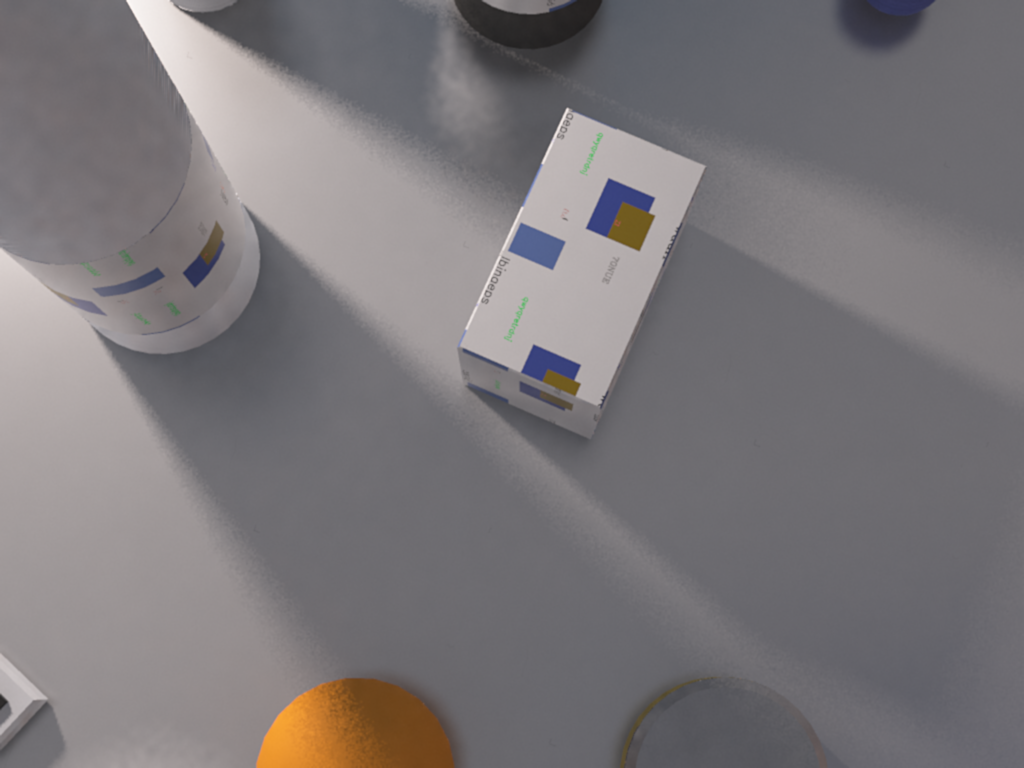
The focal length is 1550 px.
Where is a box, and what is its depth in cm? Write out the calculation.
Location: (578, 273)
Edge pixels: (518, 406), (636, 137)
Apparent span = √((636 − 518)² + (406 − 137)²) = 294 px
Real span ≈ 12.8 cm
Distance = focal length × real span / apparent span = 1550 × 12.8 / 294 = 67.5 cm
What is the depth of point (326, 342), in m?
0.707
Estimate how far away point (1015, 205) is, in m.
0.719
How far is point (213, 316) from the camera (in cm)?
68.0
